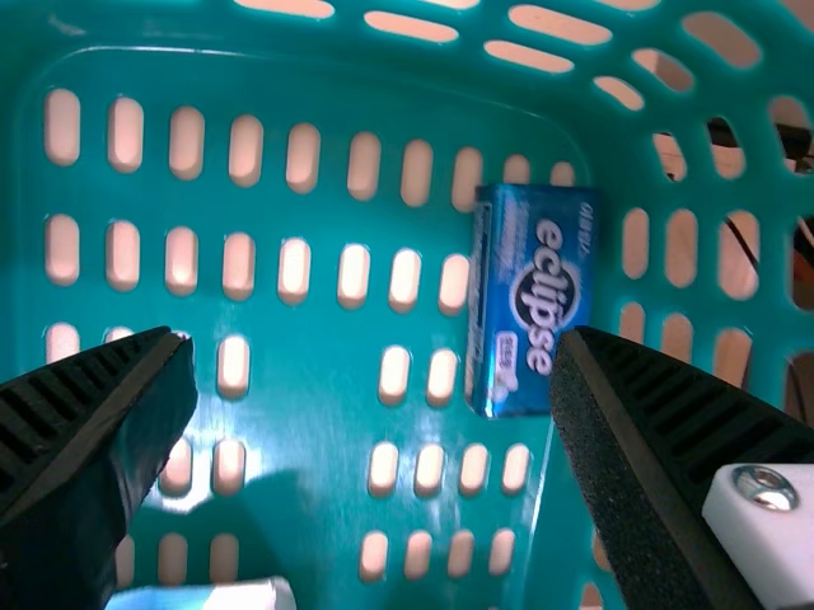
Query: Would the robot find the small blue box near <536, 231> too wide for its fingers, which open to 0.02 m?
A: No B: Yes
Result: B: Yes
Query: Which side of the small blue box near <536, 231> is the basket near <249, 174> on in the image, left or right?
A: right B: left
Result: B: left
